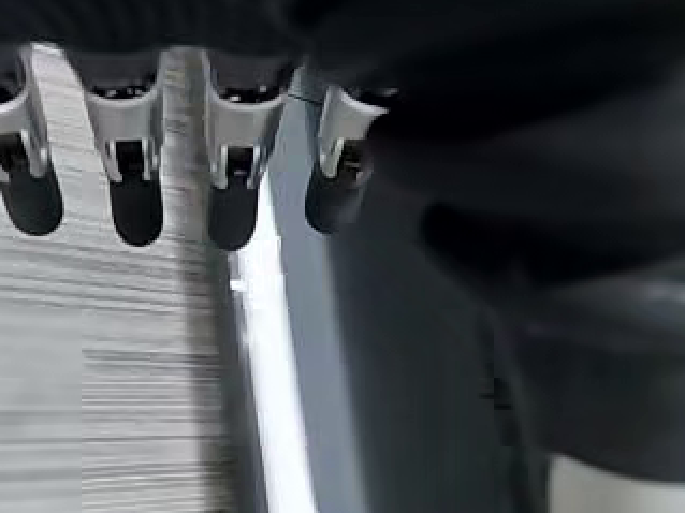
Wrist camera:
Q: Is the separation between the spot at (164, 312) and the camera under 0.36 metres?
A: no
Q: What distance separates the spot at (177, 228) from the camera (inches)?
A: around 30.5 inches
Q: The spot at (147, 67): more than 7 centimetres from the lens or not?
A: yes
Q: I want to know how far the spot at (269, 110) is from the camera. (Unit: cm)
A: around 14.2 centimetres
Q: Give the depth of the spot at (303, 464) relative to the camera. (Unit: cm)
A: around 58.4 centimetres
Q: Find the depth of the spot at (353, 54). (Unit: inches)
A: around 2.5 inches
